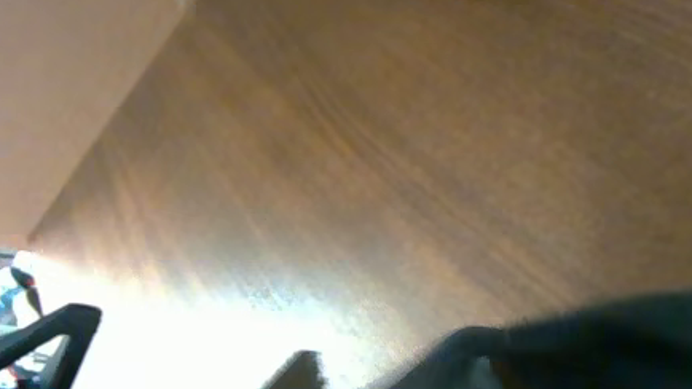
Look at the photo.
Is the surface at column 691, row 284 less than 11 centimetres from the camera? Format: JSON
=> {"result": false}
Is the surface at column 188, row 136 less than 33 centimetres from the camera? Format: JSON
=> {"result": false}
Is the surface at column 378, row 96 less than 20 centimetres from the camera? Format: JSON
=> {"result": false}
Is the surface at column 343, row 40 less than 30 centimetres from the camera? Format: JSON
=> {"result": false}
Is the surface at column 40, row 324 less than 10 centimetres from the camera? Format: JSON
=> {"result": false}
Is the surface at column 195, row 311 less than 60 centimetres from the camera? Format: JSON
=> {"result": true}
